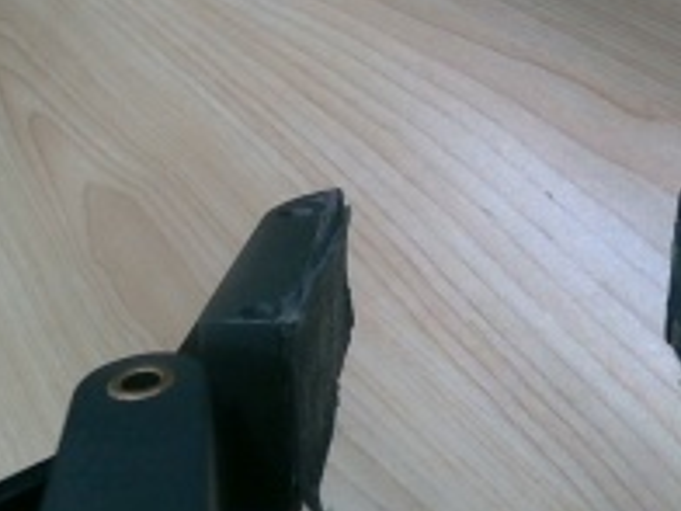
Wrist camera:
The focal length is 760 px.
The camera is separated from pixel 352,404 by 19.6 centimetres.
From the viewpoint of this photo, pixel 477,168 is 21.0 centimetres away.
In this image, the depth of pixel 512,126 is roughly 21.0 centimetres.
Along the camera's viewing axis, pixel 213,147 is 26.3 centimetres out.
The distance from the camera to pixel 67,199 is 28.5 centimetres.
